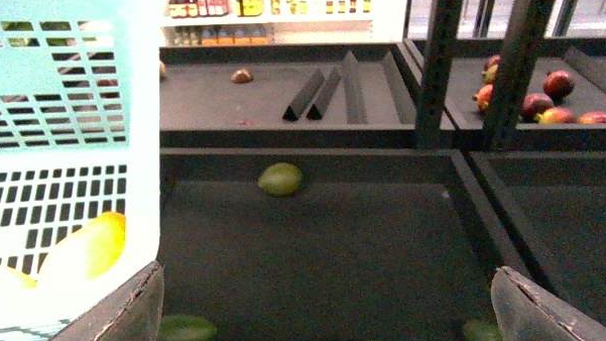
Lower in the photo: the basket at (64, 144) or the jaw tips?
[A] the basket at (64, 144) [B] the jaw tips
B

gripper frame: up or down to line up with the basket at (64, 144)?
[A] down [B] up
A

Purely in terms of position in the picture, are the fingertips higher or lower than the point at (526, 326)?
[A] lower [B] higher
B

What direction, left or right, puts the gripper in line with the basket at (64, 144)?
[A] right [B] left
B

